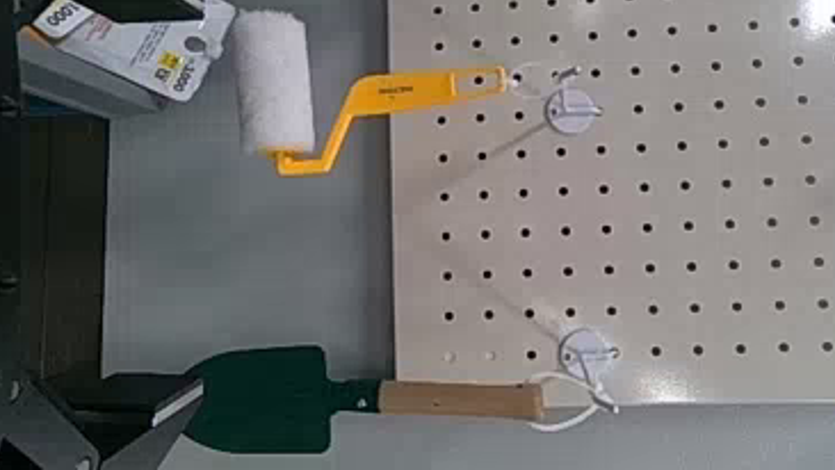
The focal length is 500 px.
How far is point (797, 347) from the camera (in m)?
0.337
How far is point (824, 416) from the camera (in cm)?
37.0
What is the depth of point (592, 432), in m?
0.377
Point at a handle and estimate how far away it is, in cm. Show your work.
Pixel: (409, 398)
Edge pixels: (379, 400), (541, 402)
Span in the image = √((541 − 379)² + (402 − 400)²) = 162 px
Real span ≈ 8.7 cm
Depth = focal length × real span / span in the image = 500 × 8.7 / 162 = 26.9 cm
